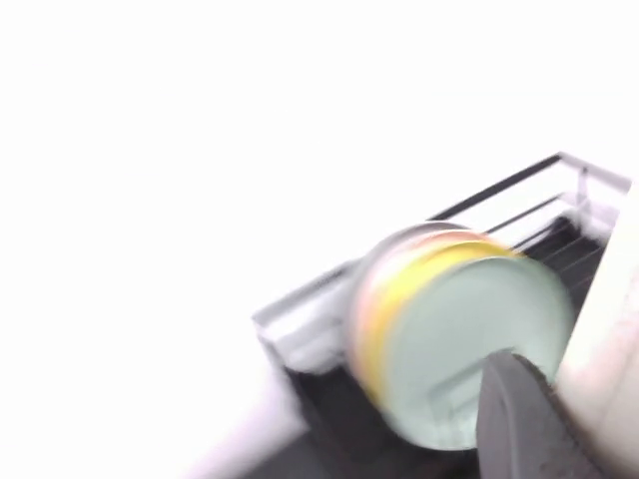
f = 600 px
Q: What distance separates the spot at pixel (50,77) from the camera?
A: 45.3 cm
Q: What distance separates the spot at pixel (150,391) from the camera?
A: 62.5 cm
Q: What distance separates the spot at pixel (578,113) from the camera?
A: 67.8 cm
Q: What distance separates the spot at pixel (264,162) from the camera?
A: 55.7 cm
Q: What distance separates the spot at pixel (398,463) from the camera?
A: 61.4 cm
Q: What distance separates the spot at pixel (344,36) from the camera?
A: 52.8 cm
